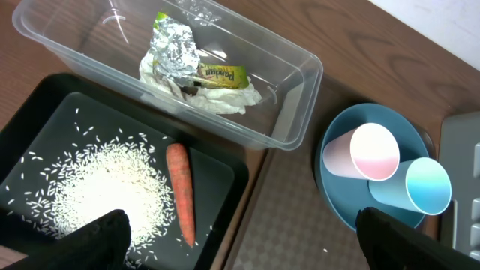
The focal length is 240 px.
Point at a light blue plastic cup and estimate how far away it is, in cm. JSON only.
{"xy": [415, 191], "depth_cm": 35.9}
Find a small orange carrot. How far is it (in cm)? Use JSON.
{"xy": [177, 157], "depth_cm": 30.9}
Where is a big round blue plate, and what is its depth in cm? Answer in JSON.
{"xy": [346, 191], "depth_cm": 38.8}
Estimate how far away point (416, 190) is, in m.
0.359
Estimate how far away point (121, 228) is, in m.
0.092
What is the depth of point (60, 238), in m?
0.282
